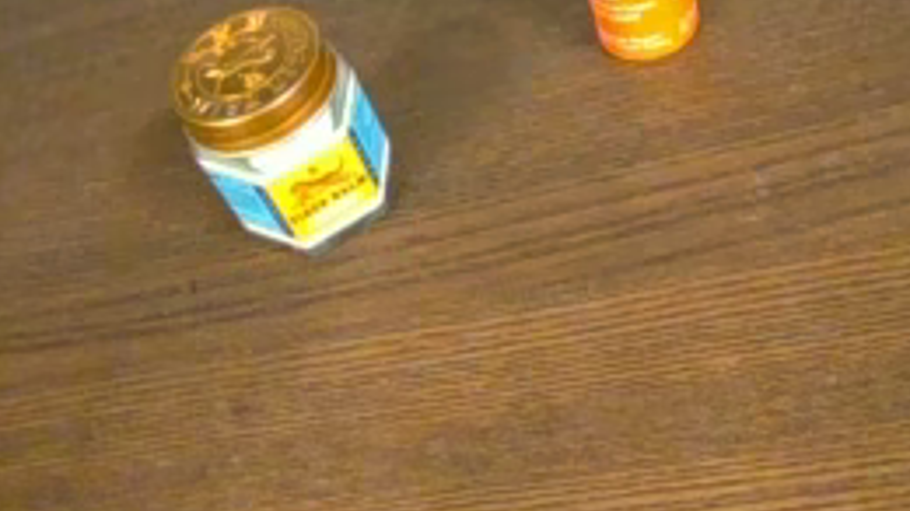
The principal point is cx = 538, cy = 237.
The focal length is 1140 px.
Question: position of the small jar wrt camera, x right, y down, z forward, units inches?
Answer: (-2.4, -1.3, 10.3)

